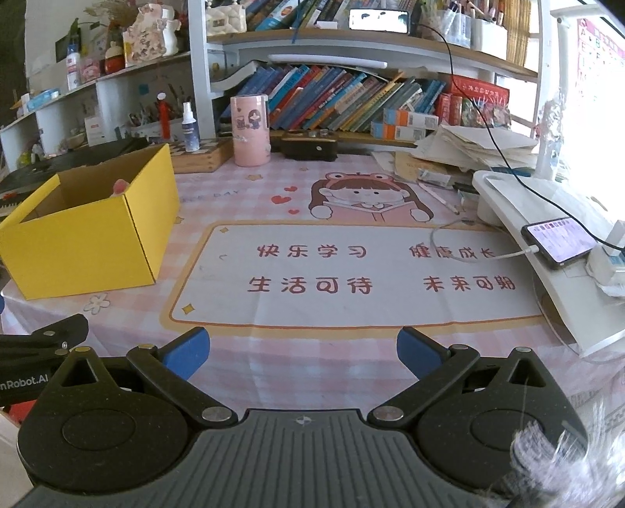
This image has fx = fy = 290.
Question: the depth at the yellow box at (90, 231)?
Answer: Around 24.9 centimeters

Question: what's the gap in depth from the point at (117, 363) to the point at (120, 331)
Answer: Around 18.4 centimeters

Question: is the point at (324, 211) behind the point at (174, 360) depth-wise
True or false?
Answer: True

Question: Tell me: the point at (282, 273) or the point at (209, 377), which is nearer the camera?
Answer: The point at (209, 377)

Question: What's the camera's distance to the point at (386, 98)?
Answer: Around 67.1 centimeters

